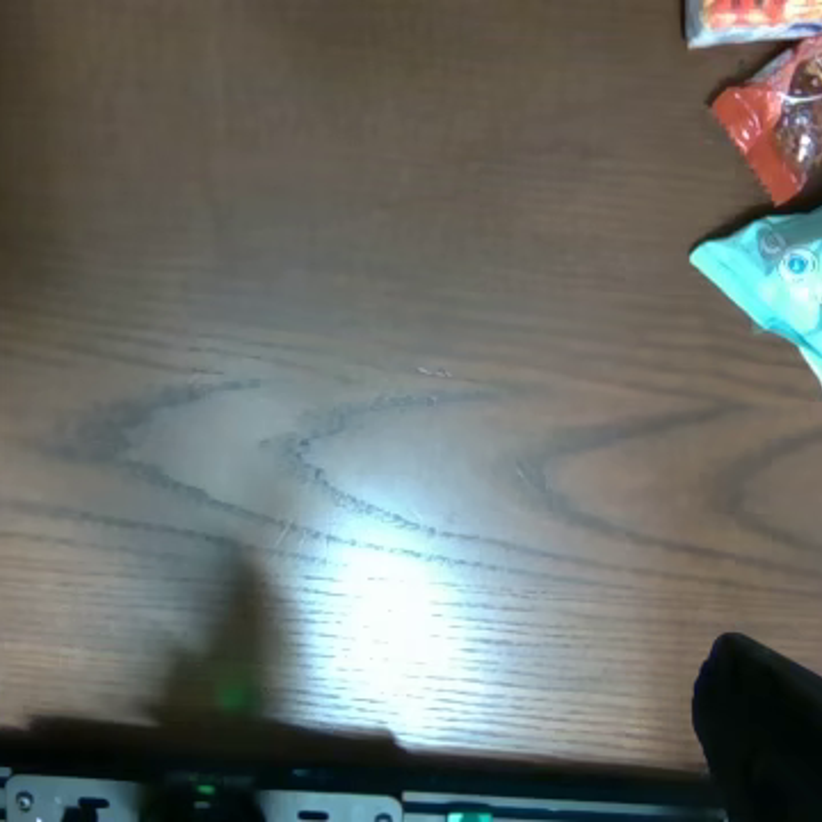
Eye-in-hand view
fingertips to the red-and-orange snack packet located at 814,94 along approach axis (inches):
9.7
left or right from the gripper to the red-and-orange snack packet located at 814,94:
right
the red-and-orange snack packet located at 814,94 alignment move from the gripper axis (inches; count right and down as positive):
7.4, -2.3
